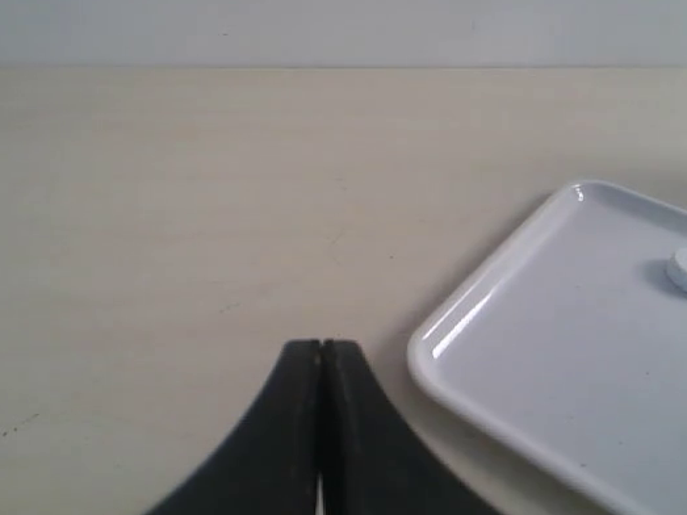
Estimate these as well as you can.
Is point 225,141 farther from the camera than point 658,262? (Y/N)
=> Y
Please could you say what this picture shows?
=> It shows a dark gripper over a light wood-coloured surface, with a pale tray holding a small white object on the right.
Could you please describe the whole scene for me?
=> A pale, shallow tray with rounded corners sits on a light wood-coloured surface, partly cut off at the right side of the view. A small white round object rests in it near the right edge. The dark tips of a gripper reach in from the bottom, and a plain pale strip runs along the top.
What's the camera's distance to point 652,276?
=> Approx. 42.3 cm
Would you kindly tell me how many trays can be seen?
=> One tray
